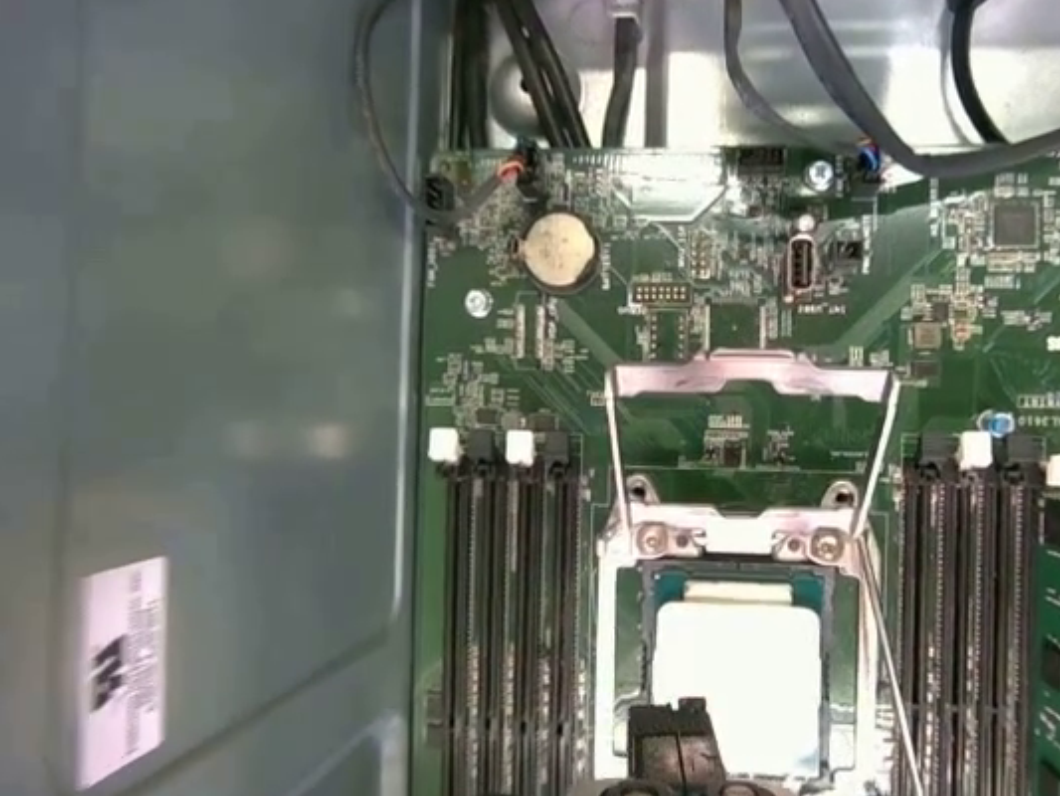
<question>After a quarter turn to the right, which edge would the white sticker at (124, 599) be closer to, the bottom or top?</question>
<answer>Top</answer>
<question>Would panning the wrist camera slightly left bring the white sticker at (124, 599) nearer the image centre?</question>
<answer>Yes</answer>
